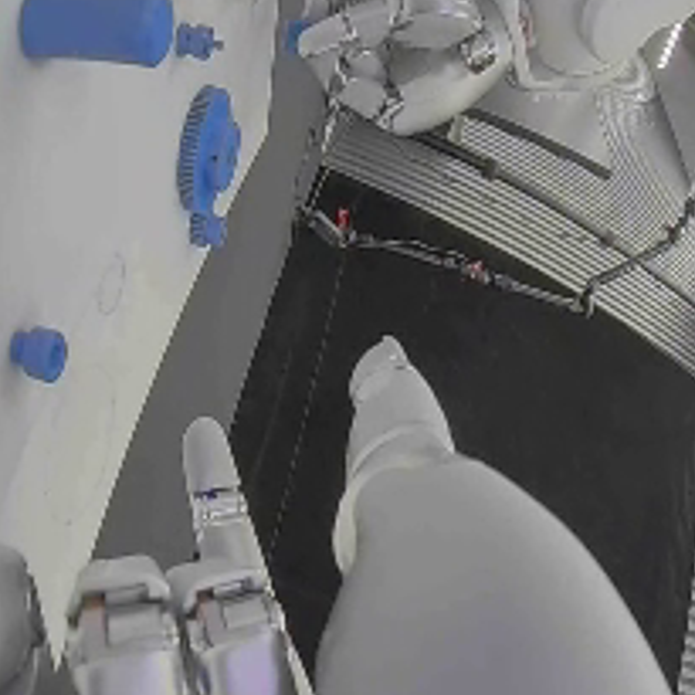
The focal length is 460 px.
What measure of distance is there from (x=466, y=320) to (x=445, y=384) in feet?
0.53

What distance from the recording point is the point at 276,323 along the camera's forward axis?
102.5cm

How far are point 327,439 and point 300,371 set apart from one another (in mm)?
135

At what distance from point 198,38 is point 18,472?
17.5 cm

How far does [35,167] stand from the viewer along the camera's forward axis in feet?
0.38

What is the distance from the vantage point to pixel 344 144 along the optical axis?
1212mm

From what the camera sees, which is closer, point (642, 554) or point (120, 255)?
point (120, 255)

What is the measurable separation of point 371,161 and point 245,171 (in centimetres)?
87.7

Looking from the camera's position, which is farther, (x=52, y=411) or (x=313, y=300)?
(x=313, y=300)

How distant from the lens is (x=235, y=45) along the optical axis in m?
0.28

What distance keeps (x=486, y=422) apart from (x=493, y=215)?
19.24 inches

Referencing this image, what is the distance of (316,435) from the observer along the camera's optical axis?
95.6cm

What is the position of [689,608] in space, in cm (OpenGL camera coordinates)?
(100.2, -53.3, -99.8)

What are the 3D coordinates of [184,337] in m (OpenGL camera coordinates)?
(-0.124, 0.010, -0.343)

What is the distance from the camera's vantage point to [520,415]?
3.509 ft

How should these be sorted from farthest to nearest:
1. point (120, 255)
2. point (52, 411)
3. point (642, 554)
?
point (642, 554)
point (120, 255)
point (52, 411)

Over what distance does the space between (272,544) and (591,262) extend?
43.71 inches

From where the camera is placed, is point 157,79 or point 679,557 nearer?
point 157,79

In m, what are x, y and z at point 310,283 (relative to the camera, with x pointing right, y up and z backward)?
(-0.086, 0.121, -1.081)

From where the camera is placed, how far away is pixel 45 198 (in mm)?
124

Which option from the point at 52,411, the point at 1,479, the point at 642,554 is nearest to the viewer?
the point at 1,479

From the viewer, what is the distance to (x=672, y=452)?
1.15 metres

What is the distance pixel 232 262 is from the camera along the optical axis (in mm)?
435
